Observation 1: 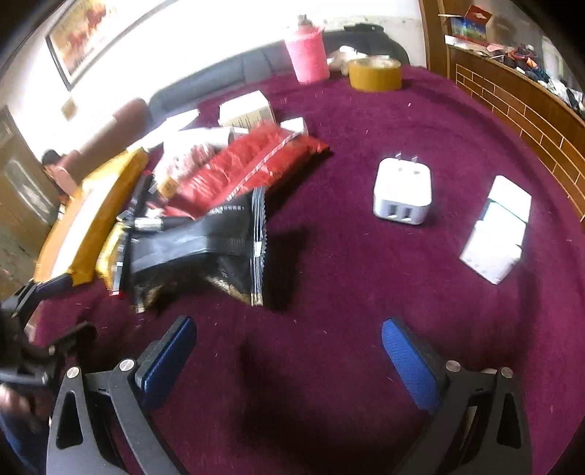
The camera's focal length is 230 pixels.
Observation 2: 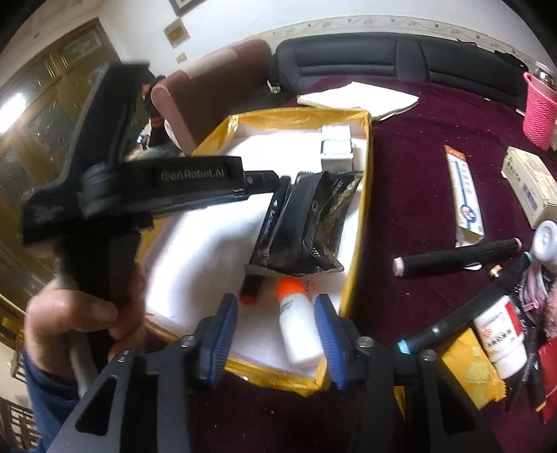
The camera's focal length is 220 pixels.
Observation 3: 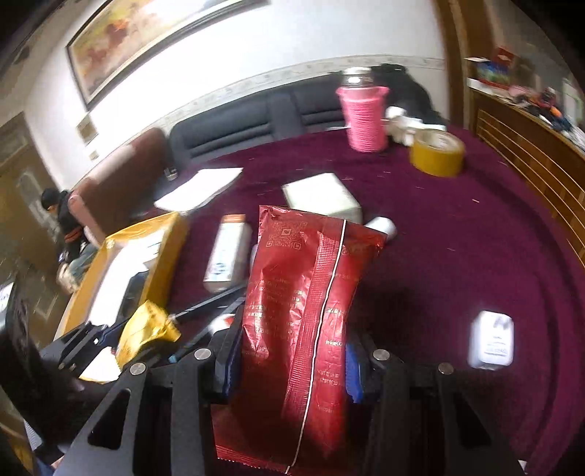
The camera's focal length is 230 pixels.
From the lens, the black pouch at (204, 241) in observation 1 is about 12.0 centimeters away.
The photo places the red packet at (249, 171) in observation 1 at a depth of 18.4 centimeters.
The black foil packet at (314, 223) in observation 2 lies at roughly 16.0 centimeters from the camera.
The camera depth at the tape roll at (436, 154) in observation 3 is 29.7 centimeters.
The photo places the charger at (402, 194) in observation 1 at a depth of 13.7 centimeters.
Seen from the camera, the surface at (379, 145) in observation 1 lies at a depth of 21.5 centimeters.
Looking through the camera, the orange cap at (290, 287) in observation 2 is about 14.8 centimeters away.
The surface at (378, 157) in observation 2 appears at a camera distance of 25.3 centimeters.
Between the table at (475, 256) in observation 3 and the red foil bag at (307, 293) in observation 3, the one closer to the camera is the red foil bag.
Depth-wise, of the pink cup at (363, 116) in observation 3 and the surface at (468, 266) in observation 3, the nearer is the surface at (468, 266) in observation 3.
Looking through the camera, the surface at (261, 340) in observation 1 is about 13.3 centimeters away.
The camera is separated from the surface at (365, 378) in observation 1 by 10.4 centimeters.
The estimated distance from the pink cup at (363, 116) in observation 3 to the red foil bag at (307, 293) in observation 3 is 40.6 centimeters.
